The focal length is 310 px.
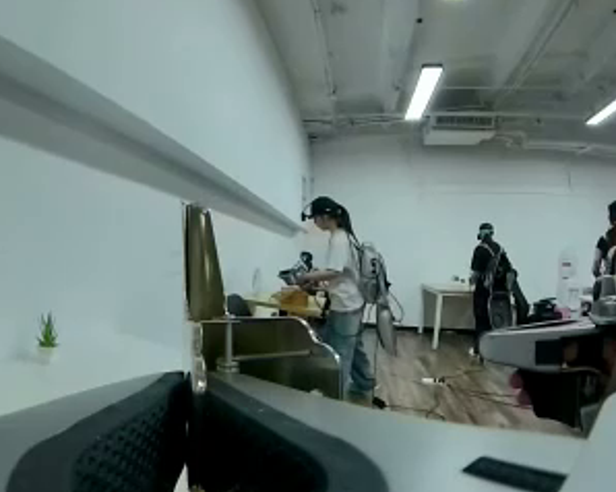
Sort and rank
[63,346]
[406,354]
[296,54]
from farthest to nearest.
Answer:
[406,354] > [296,54] > [63,346]

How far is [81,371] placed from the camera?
61.6cm

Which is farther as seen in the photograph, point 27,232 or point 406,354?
point 406,354

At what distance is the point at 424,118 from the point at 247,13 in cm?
340.6

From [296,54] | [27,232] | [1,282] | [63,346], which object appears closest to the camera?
[1,282]

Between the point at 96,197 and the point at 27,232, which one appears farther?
the point at 96,197

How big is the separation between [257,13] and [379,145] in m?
3.267

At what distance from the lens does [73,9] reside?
49.8cm

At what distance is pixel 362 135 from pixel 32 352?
5.220 meters

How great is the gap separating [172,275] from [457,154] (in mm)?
4992

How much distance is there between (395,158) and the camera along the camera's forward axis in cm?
507.4

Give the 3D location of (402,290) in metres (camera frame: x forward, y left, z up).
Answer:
(5.020, -1.434, -0.667)

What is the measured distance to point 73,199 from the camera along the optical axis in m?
0.731

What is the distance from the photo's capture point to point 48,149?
61.7 centimetres

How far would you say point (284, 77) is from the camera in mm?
3138

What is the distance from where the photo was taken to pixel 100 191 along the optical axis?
0.847 metres

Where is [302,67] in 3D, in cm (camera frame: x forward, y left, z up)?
(324.7, -4.9, 195.1)

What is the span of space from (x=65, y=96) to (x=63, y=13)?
0.737ft

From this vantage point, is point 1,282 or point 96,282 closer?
point 1,282

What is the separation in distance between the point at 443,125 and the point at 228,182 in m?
3.829

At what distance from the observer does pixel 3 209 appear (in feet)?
1.644

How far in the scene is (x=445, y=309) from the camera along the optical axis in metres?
4.942

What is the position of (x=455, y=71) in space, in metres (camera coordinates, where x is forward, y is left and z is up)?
(3.822, -2.016, 2.118)
